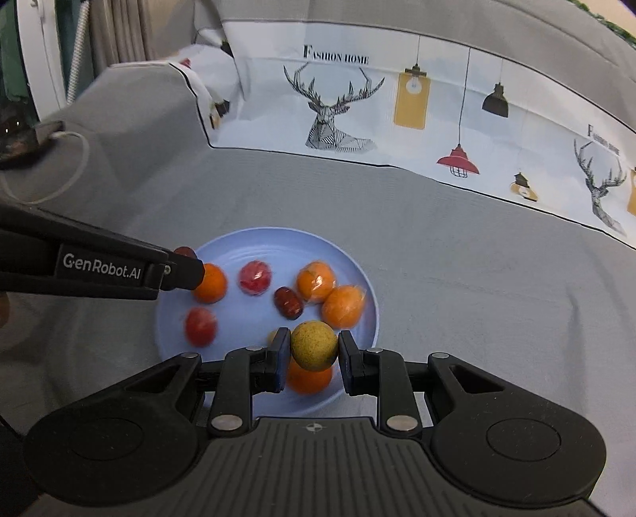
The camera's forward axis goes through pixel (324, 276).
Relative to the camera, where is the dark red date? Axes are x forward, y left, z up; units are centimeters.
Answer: (26.7, 2.5, -3.2)
